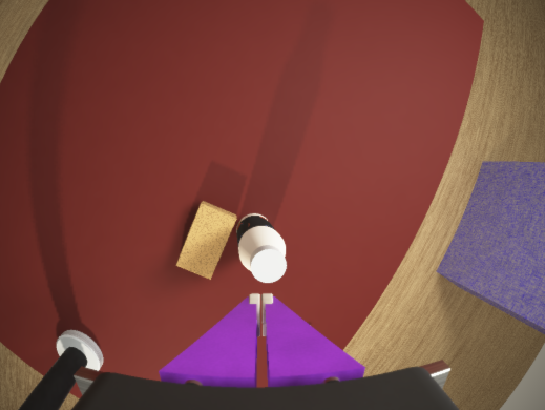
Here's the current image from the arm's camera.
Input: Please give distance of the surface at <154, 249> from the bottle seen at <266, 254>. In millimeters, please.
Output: 195 millimeters.
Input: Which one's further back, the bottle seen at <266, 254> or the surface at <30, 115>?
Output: The surface at <30, 115>.
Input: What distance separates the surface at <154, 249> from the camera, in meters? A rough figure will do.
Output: 0.34 meters.
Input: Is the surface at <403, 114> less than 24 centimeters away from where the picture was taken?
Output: Nope.
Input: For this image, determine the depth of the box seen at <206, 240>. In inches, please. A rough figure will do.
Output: 13 inches.
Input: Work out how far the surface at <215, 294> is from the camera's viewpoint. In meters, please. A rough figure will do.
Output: 0.36 meters.
